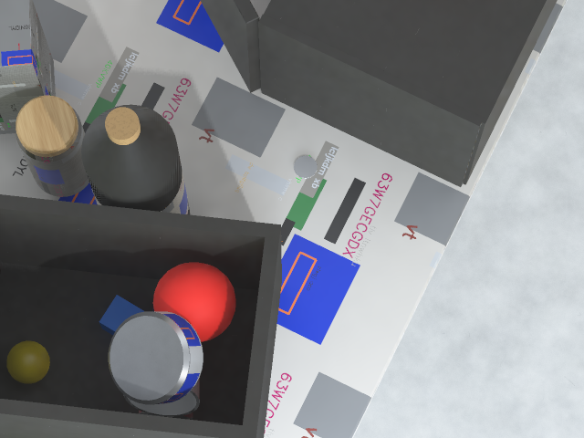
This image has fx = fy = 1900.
distance from camera to the can at pixel (x=155, y=357): 173 cm
camera depth of the bottle at pixel (x=134, y=161): 170 cm
direct distance the jar at pixel (x=52, y=145)–point (x=548, y=428): 96 cm
the ball at pixel (x=28, y=362) → the can at pixel (x=155, y=357) length: 20 cm
